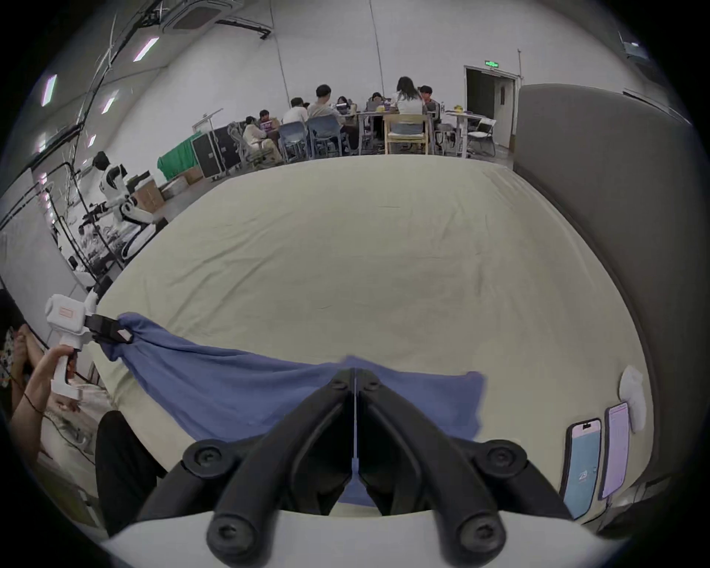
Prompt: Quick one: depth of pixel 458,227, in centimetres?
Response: Approx. 46.3 centimetres

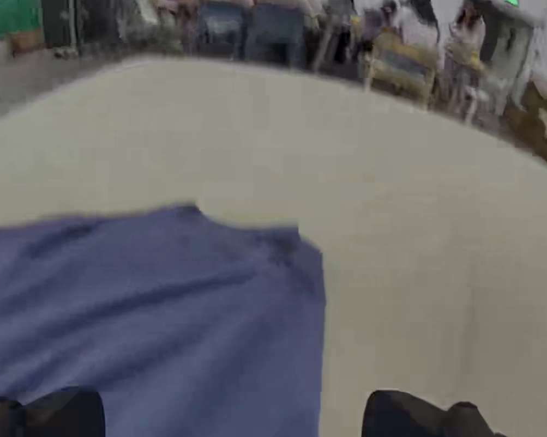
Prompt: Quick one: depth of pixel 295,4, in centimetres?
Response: Approx. 226.6 centimetres

